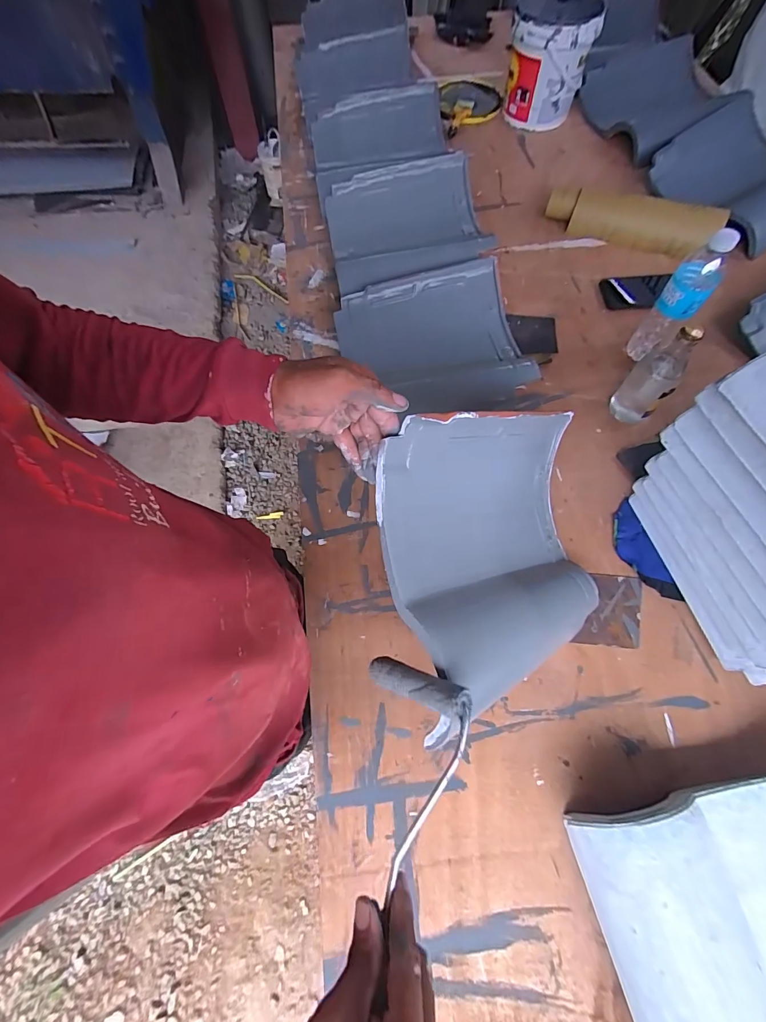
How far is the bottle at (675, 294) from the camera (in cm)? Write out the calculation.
Edges: (733, 229), (633, 361)
True size ≈ 26.7 cm
Size in pixels = √((733 − 633)² + (361 − 229)²) = 166 px
Focal length ≈ 390 px
Distance = focal length × true size / size in pixels = 390 × 26.7 / 166 = 62.7 cm
